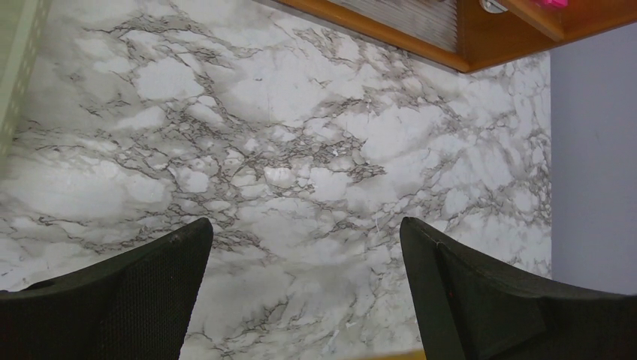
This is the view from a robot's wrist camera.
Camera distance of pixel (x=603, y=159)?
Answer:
about 720 mm
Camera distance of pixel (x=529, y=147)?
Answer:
about 708 mm
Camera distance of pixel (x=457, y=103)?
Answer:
about 561 mm
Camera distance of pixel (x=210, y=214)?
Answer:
about 324 mm
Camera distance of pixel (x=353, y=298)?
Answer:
about 425 mm
